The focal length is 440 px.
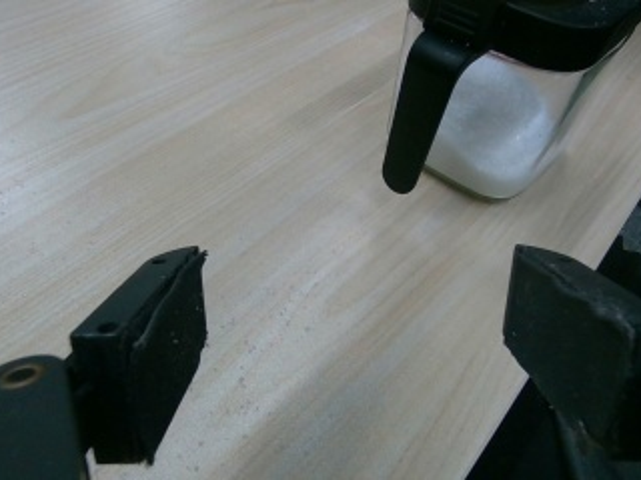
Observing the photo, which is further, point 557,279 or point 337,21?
point 337,21

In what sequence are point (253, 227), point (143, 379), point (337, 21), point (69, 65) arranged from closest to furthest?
1. point (143, 379)
2. point (253, 227)
3. point (69, 65)
4. point (337, 21)

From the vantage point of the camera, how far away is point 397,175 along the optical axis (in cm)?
16.7

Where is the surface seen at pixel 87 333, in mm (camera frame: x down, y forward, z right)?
(14, 65, -35)

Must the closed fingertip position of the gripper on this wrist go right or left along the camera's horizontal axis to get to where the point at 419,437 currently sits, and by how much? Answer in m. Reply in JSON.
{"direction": "right", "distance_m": 0.021}

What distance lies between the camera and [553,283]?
0.270ft

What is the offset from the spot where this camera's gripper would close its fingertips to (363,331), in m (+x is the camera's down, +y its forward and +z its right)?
(0.025, 0.042, 0.005)

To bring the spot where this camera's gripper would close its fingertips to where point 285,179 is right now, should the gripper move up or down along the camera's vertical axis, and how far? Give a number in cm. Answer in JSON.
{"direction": "up", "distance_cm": 3.6}

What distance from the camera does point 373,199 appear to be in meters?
0.195

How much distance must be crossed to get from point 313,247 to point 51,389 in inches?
4.83

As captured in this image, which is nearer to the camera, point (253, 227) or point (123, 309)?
point (123, 309)

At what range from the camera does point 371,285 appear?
0.167 meters

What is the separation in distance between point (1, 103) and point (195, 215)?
0.450 ft

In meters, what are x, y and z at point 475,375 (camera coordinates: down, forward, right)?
(0.046, 0.147, 0.053)

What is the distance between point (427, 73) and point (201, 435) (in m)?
0.134

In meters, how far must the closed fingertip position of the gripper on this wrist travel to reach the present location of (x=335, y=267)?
0.058

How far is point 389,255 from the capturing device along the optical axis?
0.176m

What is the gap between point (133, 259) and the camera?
0.561ft

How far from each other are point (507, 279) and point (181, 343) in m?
0.132

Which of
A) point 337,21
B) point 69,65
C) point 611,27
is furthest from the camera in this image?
point 337,21

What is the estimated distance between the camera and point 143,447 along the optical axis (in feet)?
0.225

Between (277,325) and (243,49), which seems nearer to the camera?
(277,325)

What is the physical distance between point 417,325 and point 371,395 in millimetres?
31

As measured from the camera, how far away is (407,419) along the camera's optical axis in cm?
13.8

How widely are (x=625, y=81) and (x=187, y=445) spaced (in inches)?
11.93

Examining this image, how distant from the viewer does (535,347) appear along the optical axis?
8.8 cm

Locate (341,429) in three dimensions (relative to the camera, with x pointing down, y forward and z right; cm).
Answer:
(5.9, 13.5, 0.7)
